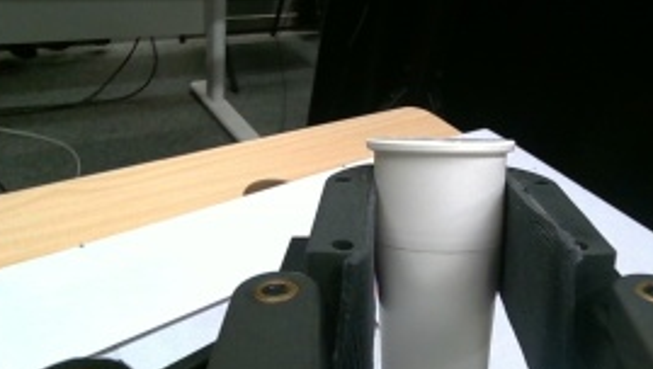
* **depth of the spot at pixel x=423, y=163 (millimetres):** 88
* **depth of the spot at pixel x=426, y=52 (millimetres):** 1248
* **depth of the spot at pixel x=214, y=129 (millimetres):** 1693
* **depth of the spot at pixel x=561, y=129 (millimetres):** 1012
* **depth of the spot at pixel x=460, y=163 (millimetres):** 88
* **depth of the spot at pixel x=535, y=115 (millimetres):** 1063
